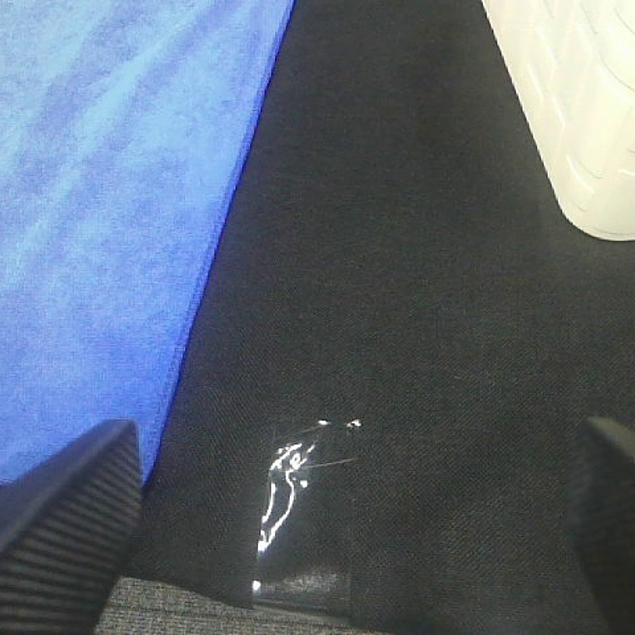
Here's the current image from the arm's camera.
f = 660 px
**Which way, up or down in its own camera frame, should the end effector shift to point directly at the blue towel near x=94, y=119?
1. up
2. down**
1

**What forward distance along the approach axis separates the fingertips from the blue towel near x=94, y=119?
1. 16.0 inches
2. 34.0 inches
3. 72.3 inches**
1

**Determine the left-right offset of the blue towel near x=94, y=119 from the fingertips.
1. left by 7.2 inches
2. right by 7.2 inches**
1

